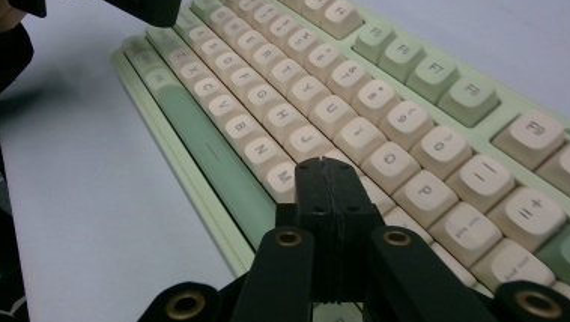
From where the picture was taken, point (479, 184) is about 0.12 m away.
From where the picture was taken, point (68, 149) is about 0.22 m away.
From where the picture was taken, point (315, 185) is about 0.08 m away.
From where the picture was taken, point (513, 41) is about 0.20 m away.
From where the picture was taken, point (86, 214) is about 0.19 m away.
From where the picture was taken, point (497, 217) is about 0.11 m away.
